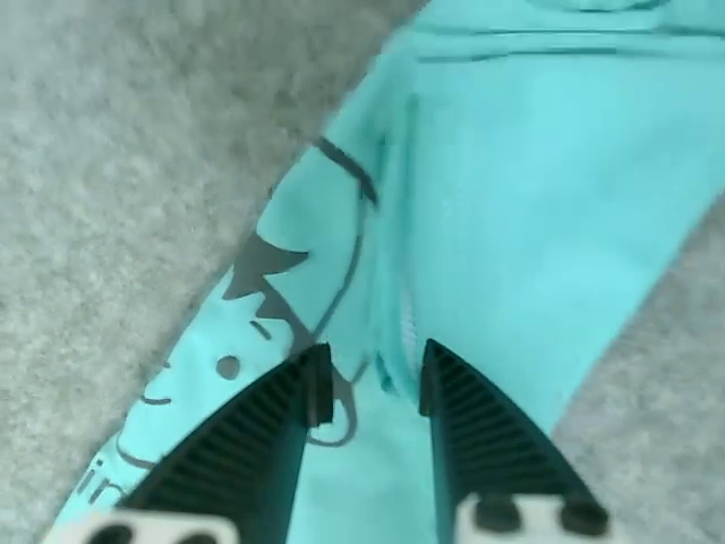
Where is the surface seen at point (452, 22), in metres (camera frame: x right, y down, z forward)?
(0.026, -0.070, 0.144)

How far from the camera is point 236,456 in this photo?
0.306 feet

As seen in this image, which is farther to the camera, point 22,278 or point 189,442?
point 22,278

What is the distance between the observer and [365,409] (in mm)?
186

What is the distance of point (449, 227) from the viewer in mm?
146

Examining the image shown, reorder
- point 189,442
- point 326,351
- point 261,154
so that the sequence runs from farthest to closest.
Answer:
point 261,154 > point 326,351 > point 189,442

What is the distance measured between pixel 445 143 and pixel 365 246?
0.04 meters

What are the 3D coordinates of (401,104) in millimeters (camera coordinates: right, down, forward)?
(11, -46, 142)

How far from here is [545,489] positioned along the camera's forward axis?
7.9 cm

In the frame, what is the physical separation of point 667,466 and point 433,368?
134mm

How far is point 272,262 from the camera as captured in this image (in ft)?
0.58

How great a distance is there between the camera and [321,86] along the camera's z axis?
171mm

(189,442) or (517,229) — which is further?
(517,229)

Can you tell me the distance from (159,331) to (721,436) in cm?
21.2

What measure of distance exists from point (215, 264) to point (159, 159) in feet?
0.14

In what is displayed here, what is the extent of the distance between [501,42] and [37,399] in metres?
0.21

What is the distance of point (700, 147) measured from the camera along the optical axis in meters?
0.14

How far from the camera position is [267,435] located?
100 millimetres

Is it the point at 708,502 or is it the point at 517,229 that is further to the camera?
the point at 708,502

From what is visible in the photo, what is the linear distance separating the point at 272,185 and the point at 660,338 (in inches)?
5.81

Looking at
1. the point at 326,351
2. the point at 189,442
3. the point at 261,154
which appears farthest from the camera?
the point at 261,154

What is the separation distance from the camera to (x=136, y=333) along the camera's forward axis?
19.3cm

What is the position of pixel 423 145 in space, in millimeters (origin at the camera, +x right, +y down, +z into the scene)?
(17, -35, 142)
